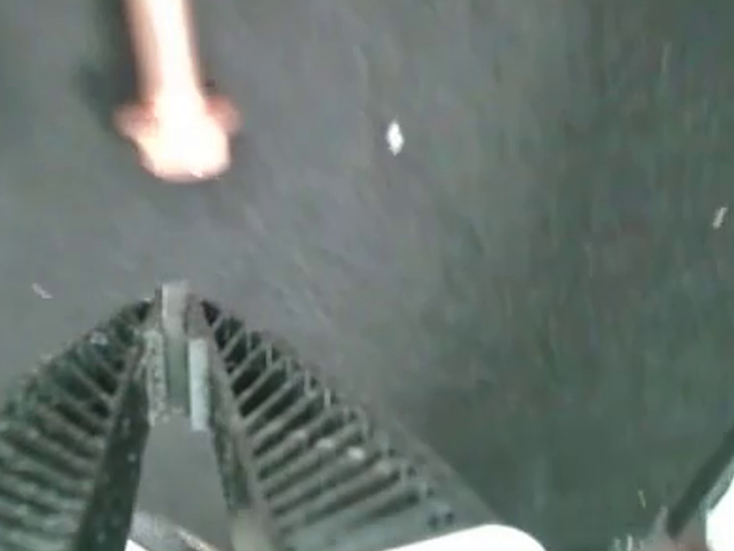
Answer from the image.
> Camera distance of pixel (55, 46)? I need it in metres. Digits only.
0.152
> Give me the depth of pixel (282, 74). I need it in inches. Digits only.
6.3
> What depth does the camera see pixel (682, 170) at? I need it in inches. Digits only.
7.1
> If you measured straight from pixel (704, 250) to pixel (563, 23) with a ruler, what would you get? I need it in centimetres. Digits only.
6.0
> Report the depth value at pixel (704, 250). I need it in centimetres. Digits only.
18.9
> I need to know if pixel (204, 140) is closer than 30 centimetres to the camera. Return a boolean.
true
